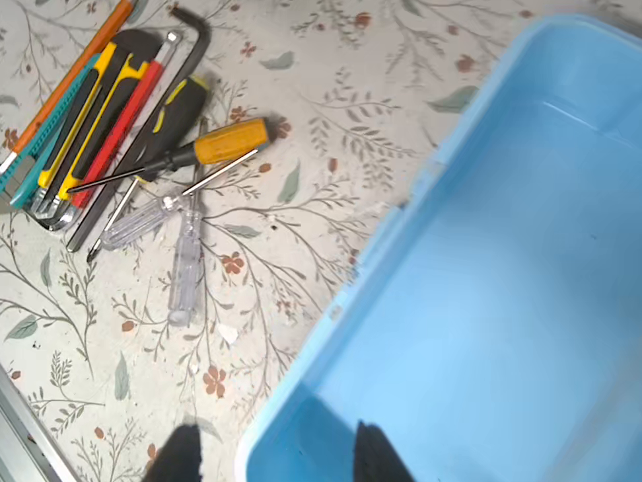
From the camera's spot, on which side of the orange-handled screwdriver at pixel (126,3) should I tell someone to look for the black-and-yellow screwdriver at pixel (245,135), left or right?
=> right
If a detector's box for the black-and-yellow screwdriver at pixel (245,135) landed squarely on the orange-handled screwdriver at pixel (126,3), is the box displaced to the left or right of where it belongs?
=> left
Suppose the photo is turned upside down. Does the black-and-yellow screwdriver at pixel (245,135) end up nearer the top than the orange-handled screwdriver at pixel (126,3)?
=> yes
